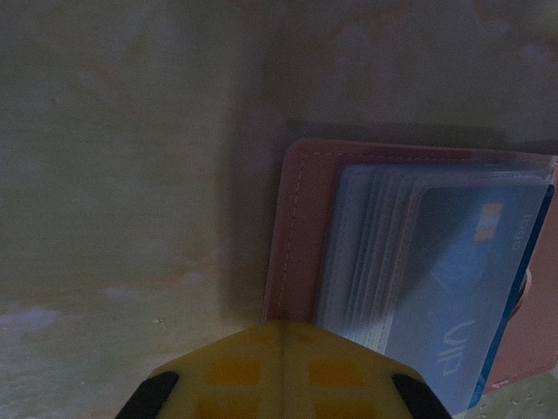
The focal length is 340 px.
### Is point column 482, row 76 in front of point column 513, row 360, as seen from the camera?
yes

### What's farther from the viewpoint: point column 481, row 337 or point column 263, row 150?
point column 481, row 337

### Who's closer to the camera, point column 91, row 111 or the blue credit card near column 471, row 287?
point column 91, row 111

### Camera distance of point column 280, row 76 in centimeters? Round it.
about 7 centimetres

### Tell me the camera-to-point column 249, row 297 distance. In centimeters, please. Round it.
about 9 centimetres

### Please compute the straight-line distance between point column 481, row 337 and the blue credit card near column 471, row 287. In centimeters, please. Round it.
about 2 centimetres

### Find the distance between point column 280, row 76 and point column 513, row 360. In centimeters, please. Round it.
about 16 centimetres

